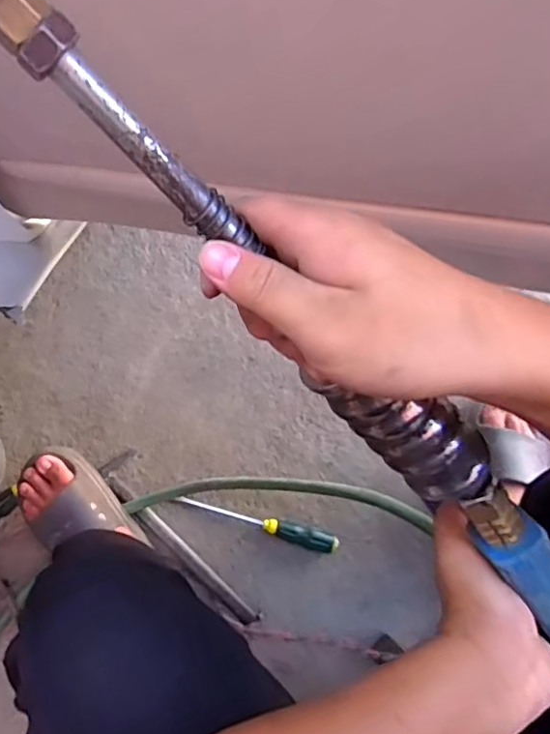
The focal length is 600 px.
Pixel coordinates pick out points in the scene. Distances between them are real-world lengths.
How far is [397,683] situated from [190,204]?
0.955 ft

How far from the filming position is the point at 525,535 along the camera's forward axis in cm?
37.9

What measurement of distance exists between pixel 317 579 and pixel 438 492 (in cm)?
62.1

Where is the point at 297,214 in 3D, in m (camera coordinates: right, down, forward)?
(0.006, -0.063, 0.249)

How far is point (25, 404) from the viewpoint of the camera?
2.870 ft

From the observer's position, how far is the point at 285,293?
0.790 feet

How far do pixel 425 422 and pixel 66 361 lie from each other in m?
0.713

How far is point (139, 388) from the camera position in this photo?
91.7 centimetres

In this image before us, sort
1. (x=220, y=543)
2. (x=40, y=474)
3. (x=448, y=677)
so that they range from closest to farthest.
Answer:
(x=448, y=677) → (x=40, y=474) → (x=220, y=543)

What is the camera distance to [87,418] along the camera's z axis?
887 mm

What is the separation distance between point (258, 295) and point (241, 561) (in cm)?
72.7

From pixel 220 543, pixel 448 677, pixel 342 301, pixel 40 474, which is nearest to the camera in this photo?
pixel 342 301

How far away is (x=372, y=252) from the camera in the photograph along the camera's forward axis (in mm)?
240

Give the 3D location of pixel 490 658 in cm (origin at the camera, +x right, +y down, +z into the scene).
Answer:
(11.3, 16.0, 37.9)

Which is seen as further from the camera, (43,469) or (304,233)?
(43,469)

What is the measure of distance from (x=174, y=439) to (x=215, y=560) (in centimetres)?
18.3

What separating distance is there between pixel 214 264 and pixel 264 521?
2.313ft

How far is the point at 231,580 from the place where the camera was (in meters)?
0.888

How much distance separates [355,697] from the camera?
1.213 feet

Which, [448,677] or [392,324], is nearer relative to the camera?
[392,324]

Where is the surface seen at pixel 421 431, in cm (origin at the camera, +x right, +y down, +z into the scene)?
(6.6, 3.0, 31.4)

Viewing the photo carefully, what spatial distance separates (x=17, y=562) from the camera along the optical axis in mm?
842
